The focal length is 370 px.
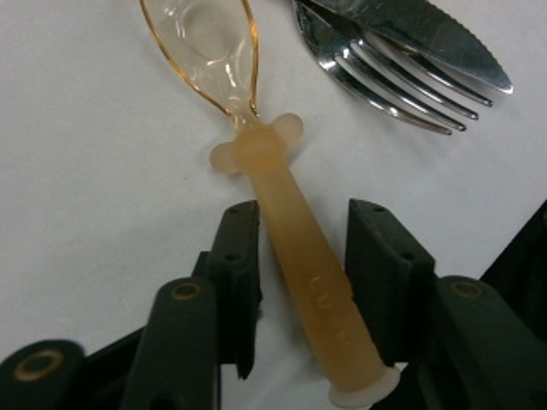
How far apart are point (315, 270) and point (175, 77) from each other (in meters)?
0.068

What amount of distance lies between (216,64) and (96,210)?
0.180 feet

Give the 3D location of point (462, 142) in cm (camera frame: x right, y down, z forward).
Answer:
(6.0, -2.0, 11.7)

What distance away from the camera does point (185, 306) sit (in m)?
0.064

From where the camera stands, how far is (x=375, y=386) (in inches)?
3.35

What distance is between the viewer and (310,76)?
11.2 cm

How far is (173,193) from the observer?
0.108 metres

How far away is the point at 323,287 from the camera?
0.088 m

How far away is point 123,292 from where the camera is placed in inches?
4.17

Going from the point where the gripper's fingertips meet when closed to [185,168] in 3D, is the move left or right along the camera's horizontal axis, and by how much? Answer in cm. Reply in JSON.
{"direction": "left", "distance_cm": 3.5}

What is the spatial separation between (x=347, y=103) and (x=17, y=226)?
10.2 centimetres

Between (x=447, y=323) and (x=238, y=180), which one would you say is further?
(x=238, y=180)

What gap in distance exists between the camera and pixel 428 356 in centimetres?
6.9

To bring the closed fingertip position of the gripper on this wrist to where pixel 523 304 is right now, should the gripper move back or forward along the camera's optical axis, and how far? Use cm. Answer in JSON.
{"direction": "forward", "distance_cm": 6.3}

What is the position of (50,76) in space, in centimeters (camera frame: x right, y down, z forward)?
(-6.3, -3.6, 10.4)

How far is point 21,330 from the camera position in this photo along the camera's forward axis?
0.103 meters

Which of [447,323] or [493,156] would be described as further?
[493,156]

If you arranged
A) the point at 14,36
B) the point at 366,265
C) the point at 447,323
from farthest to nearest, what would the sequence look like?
the point at 14,36 → the point at 366,265 → the point at 447,323

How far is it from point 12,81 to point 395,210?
0.385 feet

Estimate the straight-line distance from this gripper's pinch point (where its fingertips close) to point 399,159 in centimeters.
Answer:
3.6

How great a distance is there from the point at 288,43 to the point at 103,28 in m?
0.053

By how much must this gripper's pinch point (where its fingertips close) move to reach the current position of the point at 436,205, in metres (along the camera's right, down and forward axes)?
(0.042, -0.007, 0.003)

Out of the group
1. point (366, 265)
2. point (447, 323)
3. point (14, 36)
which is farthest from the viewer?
point (14, 36)

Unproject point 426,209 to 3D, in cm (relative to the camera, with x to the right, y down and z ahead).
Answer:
(4.8, 0.1, 11.6)

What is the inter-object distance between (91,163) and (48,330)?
4.9 centimetres

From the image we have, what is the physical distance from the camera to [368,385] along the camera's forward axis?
8.4 cm
